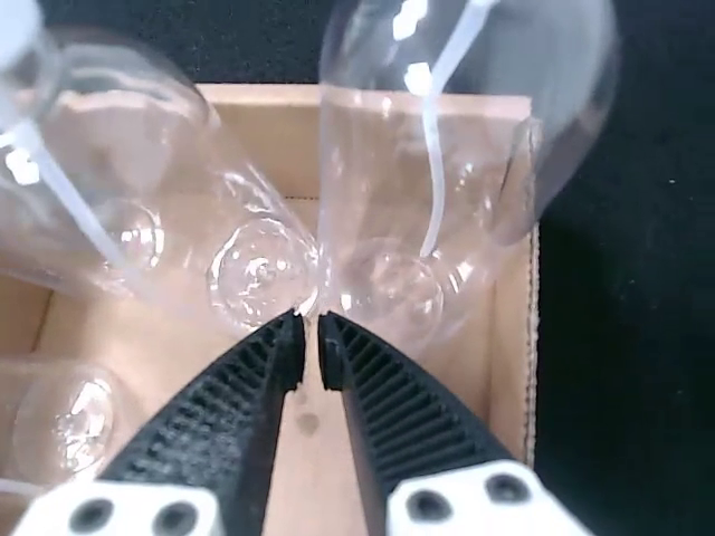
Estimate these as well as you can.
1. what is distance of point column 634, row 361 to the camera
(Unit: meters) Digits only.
0.139
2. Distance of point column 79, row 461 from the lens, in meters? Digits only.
0.161
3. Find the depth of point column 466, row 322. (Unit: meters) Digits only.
0.152
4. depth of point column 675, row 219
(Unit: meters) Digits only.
0.145
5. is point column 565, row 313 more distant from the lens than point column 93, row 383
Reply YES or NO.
NO
